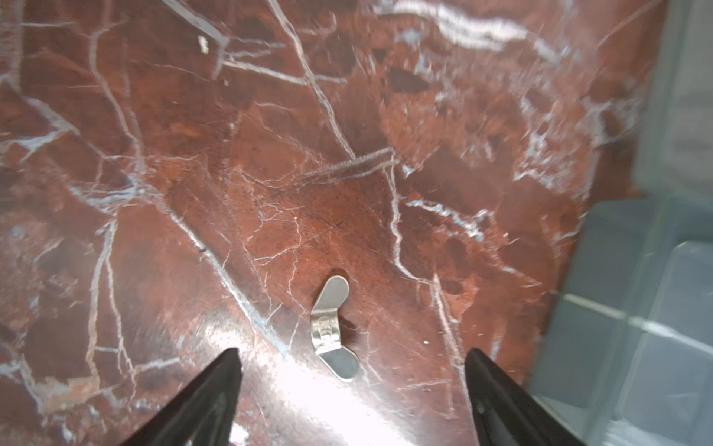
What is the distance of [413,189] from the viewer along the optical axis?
0.524 ft

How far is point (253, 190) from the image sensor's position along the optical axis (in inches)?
5.95

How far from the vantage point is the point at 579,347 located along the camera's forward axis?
144 mm

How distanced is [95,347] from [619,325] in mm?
289

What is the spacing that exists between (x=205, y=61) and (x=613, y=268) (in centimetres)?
25.7

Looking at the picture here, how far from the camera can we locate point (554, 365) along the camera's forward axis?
15.7 cm

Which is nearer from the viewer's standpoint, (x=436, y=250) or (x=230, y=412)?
(x=230, y=412)

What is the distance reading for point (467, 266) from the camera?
165 millimetres

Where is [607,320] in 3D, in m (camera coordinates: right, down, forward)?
(0.135, 0.049, 0.133)

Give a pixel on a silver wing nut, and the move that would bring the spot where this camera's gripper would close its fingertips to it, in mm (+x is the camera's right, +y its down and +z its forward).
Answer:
(333, 328), offset (-12, 7, 51)

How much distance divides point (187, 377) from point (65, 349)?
0.228 ft

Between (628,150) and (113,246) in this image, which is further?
(628,150)

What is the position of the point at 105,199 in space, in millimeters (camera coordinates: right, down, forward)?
(-144, -12, 144)

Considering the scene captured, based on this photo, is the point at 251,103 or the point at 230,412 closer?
the point at 230,412

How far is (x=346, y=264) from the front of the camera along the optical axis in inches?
6.23

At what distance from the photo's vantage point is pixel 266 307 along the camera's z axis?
15.5cm

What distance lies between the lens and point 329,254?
0.515ft

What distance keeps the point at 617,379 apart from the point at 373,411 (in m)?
0.132
